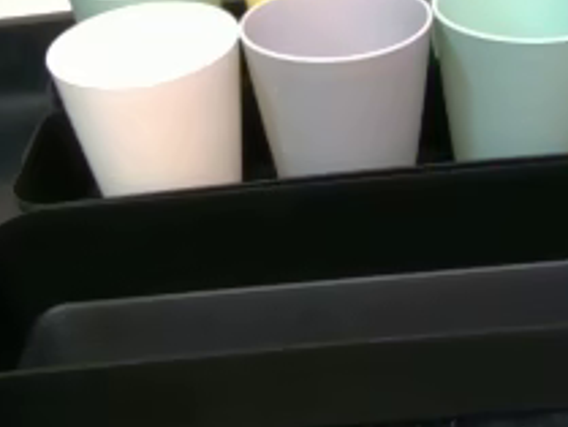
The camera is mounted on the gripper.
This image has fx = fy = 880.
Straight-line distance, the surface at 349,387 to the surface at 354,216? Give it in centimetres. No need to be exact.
Estimated: 8 centimetres.
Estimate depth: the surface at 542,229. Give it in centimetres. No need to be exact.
About 33 centimetres.
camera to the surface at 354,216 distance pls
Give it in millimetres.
I'd estimate 334 millimetres.
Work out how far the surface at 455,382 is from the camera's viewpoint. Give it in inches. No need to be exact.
About 11 inches from the camera.
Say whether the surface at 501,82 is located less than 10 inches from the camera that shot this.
no
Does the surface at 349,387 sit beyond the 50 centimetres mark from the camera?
no
